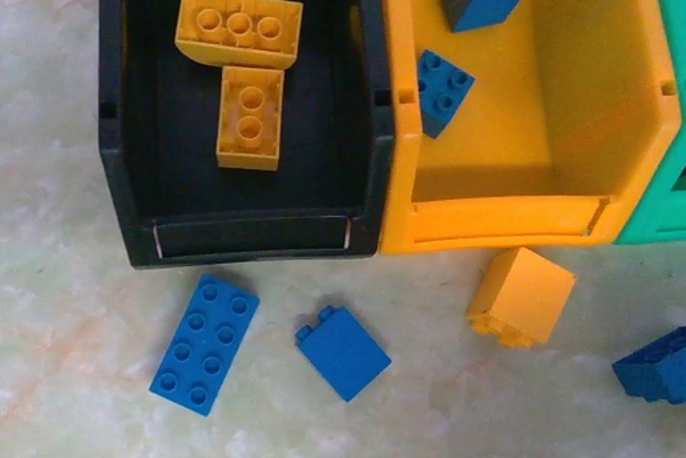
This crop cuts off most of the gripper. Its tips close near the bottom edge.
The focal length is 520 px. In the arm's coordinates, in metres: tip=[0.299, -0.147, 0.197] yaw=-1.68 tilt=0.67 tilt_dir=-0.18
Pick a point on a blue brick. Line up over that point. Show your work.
Blue brick: at (198, 358)
Spot straight below the gripper: (259, 403)
Error right in the picture ~ -0.031 m
Error up in the picture ~ 0.022 m
Picture right, in the arm's axes = (cos(yaw), sin(yaw)) = (cos(-1.68), sin(-1.68)) = (-0.109, -0.994)
Picture up, in the arm's axes = (-sin(yaw), cos(yaw)) = (0.994, -0.109)
Move = error right * picture right + error up * picture up = -0.031 * (-0.109, -0.994) + 0.022 * (0.994, -0.109) = (0.025, 0.028) m
Target = tip + move = (0.299, -0.147) + (0.025, 0.028) = (0.324, -0.119) m
Length of the move = sqrt(0.025**2 + 0.028**2) = 0.038 m
Lined up before moving (within 0.02 m)? 0.038 >= 0.02, so no
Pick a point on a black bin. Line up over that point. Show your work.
Black bin: at (162, 153)
Spot straight below the gripper: (259, 403)
Error right in the picture ~ -0.055 m
Error up in the picture ~ 0.133 m
Picture right, in the arm's axes = (cos(yaw), sin(yaw)) = (cos(-1.68), sin(-1.68)) = (-0.109, -0.994)
Picture up, in the arm's axes = (-sin(yaw), cos(yaw)) = (0.994, -0.109)
Move = error right * picture right + error up * picture up = -0.055 * (-0.109, -0.994) + 0.133 * (0.994, -0.109) = (0.138, 0.040) m
Target = tip + move = (0.299, -0.147) + (0.138, 0.040) = (0.437, -0.107) m
Length of the move = sqrt(0.138**2 + 0.040**2) = 0.144 m
Lined up before moving (within 0.02 m)? 0.144 >= 0.02, so no
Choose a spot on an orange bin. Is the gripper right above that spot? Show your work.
Orange bin: at (561, 132)
Spot straight below the gripper: (259, 403)
Error right in the picture ~ 0.162 m
Error up in the picture ~ 0.146 m
Picture right, in the arm's axes = (cos(yaw), sin(yaw)) = (cos(-1.68), sin(-1.68)) = (-0.109, -0.994)
Picture up, in the arm's axes = (-sin(yaw), cos(yaw)) = (0.994, -0.109)
Move = error right * picture right + error up * picture up = 0.162 * (-0.109, -0.994) + 0.146 * (0.994, -0.109) = (0.127, -0.177) m
Target = tip + move = (0.299, -0.147) + (0.127, -0.177) = (0.426, -0.324) m
Length of the move = sqrt(0.127**2 + (-0.177)**2) = 0.218 m
Lined up (within 0.02 m)? 0.218 >= 0.02, so no
